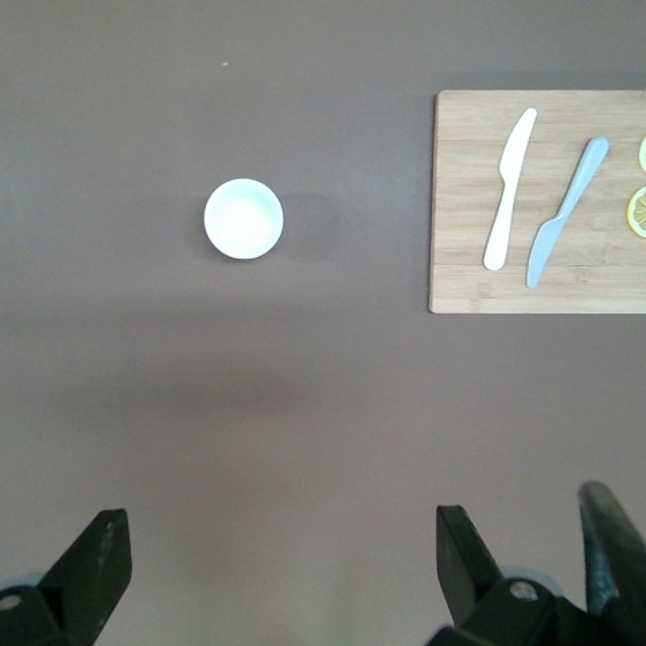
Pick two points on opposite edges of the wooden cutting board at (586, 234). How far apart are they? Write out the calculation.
Real size ≈ 23.6 cm
Endpoints: (586, 92), (586, 311)
Apparent size = 311 - 92 = 219 px
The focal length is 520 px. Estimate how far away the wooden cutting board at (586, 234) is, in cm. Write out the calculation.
Distance from the camera = focal length × real size / apparent size = 520 × 23.6 / 219 = 56.0 cm
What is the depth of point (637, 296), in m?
0.581
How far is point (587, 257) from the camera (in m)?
0.574
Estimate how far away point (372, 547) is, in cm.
64.1
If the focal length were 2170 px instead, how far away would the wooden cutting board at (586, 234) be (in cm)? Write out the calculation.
Distance from the camera = focal length × real size / apparent size = 2170 × 23.6 / 219 = 233.8 cm
